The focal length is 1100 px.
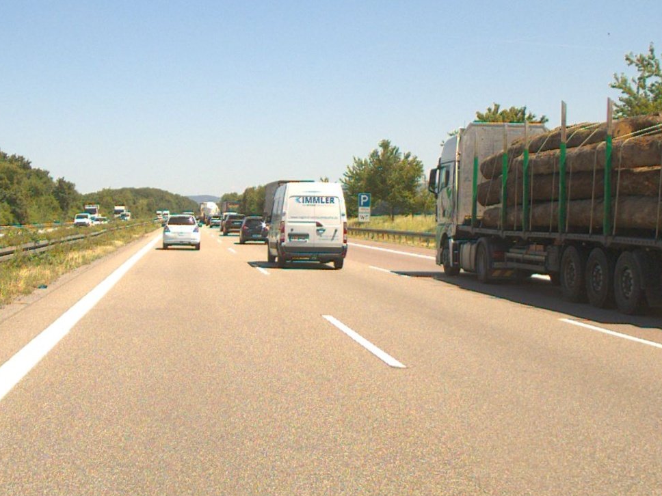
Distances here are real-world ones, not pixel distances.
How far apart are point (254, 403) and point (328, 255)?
2256 cm

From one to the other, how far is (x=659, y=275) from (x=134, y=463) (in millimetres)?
13080

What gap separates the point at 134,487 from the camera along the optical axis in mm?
6145

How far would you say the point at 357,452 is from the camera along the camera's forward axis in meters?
7.25

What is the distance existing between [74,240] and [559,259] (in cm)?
2265

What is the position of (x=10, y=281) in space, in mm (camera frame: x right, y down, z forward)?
(-6603, 667, 22295)

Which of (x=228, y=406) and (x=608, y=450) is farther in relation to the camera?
(x=228, y=406)

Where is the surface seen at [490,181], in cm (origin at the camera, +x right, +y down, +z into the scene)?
(405, -164, 2880)

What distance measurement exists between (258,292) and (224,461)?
15392mm

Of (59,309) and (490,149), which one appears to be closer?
(59,309)

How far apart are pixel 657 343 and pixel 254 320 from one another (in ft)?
18.2

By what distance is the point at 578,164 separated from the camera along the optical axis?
2173 centimetres

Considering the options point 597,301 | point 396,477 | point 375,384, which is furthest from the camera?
point 597,301

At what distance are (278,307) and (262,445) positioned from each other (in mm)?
11433

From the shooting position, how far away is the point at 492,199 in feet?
90.8

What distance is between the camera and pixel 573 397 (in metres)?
9.94

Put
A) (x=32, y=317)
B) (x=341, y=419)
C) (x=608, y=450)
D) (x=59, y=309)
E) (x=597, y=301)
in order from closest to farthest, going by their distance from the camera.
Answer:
(x=608, y=450), (x=341, y=419), (x=32, y=317), (x=59, y=309), (x=597, y=301)

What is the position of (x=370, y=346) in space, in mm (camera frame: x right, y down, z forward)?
(461, 1116, 13395)

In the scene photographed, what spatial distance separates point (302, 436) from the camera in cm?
787

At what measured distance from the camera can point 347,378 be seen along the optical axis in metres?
10.6

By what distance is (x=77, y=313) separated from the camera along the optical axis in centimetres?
1693

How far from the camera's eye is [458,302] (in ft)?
69.0
